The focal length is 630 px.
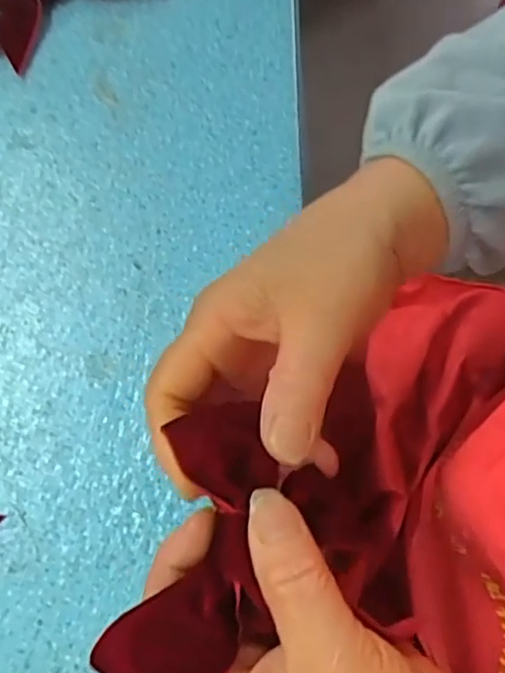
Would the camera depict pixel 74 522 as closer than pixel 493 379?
Yes

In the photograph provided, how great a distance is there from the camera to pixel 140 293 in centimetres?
34.9

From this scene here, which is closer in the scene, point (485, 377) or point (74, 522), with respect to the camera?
point (74, 522)

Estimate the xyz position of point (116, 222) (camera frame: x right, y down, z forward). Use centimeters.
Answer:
(-7.9, -6.6, 36.4)

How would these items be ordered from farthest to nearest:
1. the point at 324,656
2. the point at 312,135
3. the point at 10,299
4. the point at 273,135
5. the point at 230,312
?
the point at 312,135
the point at 273,135
the point at 10,299
the point at 230,312
the point at 324,656

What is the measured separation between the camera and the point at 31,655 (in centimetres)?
28.2

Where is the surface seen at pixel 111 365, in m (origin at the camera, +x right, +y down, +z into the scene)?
(-0.075, 0.015, 0.333)

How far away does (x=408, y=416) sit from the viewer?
40.5 centimetres

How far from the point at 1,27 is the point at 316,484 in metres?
0.372

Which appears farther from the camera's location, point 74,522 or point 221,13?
point 221,13

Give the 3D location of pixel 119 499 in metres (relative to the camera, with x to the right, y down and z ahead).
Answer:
(-0.065, 0.080, 0.307)

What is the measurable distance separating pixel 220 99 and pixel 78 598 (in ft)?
0.971

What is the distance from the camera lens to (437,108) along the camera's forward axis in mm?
260

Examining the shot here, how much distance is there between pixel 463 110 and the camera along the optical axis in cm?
25.6

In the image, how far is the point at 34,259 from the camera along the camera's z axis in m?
0.358

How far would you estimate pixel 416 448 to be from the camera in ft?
1.353

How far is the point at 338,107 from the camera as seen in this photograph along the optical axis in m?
1.667

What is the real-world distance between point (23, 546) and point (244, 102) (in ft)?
0.930

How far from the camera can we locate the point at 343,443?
17.52 inches

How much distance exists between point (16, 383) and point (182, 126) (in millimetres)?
184

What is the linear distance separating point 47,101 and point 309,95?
4.456 feet

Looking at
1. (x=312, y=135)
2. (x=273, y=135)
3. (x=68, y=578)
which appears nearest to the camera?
(x=68, y=578)

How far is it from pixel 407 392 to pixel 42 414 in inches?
8.63
